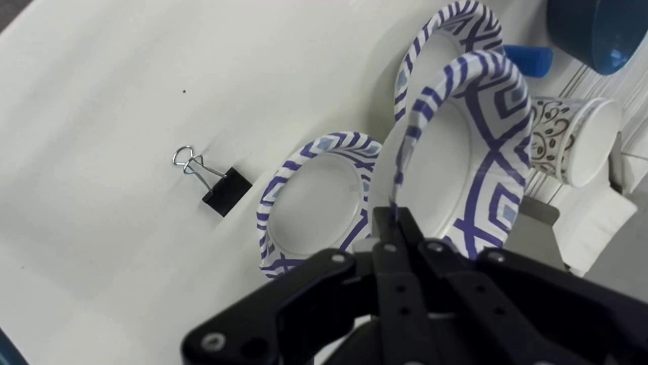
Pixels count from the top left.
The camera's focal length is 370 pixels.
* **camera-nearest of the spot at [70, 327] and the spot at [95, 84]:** The spot at [95, 84].
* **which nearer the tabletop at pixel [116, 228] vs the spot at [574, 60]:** The tabletop at pixel [116, 228].
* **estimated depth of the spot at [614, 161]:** 0.483 m.
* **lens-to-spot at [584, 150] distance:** 0.347 m.
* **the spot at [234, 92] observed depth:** 0.262 m.
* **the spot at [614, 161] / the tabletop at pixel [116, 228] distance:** 0.568 m.
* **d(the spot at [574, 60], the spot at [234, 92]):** 0.504 m.
